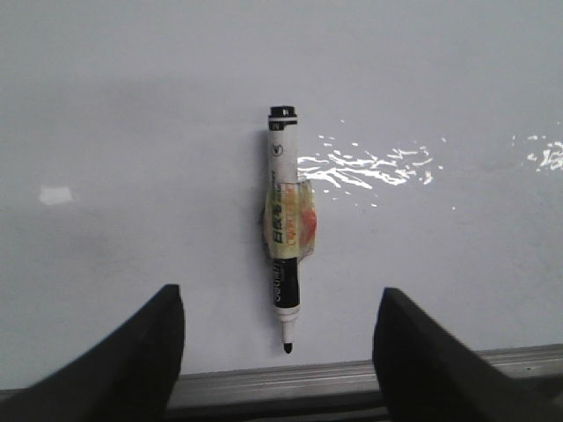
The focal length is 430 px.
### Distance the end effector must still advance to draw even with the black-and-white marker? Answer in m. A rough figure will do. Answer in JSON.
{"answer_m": 0.11}

